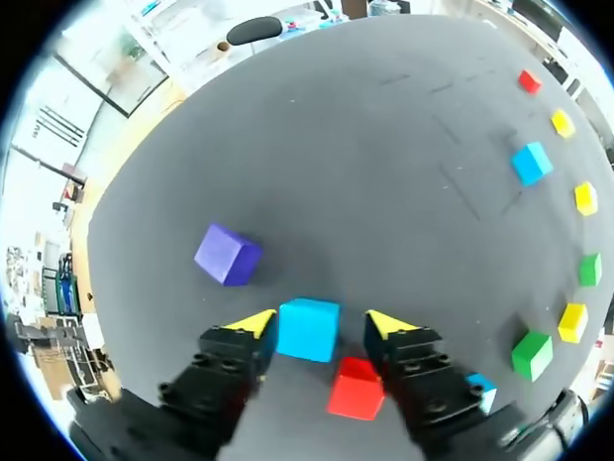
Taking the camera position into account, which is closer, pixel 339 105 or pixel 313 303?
pixel 313 303

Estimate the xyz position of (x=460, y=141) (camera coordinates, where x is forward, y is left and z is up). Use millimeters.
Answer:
(131, -130, 78)

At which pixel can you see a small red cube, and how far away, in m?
(356, 388), 0.087 m

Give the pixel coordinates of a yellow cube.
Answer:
(573, 322)

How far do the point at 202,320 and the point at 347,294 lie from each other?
0.383 feet

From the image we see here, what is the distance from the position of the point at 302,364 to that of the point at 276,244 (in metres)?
0.09

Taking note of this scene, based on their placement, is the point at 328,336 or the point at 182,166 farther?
the point at 182,166

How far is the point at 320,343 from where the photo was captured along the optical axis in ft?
0.31

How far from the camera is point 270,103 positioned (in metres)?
0.18

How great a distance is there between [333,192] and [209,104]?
197 millimetres

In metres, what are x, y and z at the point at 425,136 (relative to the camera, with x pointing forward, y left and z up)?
(0.138, -0.095, 0.078)

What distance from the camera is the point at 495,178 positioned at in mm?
117

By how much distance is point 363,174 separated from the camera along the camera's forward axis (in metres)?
0.14

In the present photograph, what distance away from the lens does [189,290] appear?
15.1cm

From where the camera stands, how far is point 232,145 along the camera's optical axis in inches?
6.83

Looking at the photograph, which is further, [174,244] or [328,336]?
[174,244]

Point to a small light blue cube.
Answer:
(309, 330)

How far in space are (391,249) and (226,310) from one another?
0.415 feet

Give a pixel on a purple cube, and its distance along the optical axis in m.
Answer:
[229,254], 0.119 m

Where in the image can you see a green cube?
(531,356)

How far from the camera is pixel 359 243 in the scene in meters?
0.13

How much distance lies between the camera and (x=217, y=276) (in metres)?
0.12
